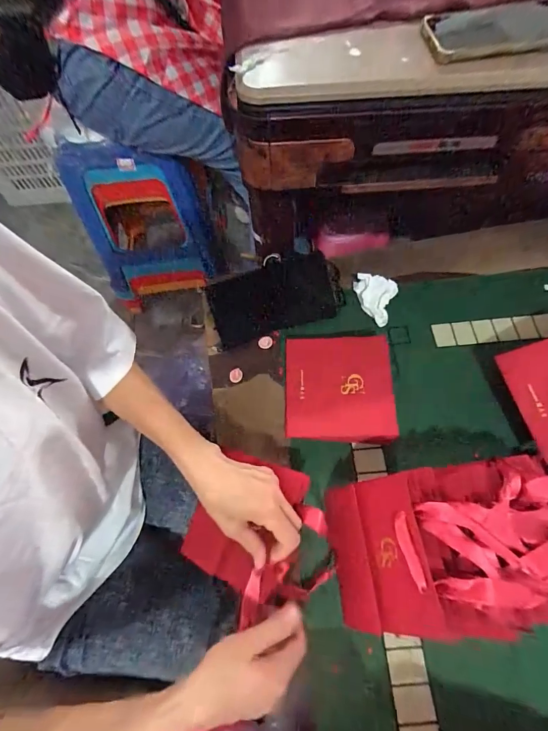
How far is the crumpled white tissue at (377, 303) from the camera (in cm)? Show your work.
Edges: (393, 280), (377, 326)
True size ≈ 7.6 cm
Size in pixels = sqrt((393 - 377)^2 + (326 - 280)^2) = 49 px
Focal length ≈ 360 px
Depth = focal length * true size / size in pixels = 360 * 7.6 / 49 = 55.8 cm
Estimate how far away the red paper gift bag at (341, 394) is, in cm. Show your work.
Edges: (285, 388), (393, 388)
True size ≈ 14.8 cm
Size in pixels = 393 - 285 = 108 px
Depth = focal length * true size / size in pixels = 360 * 14.8 / 108 = 49.3 cm
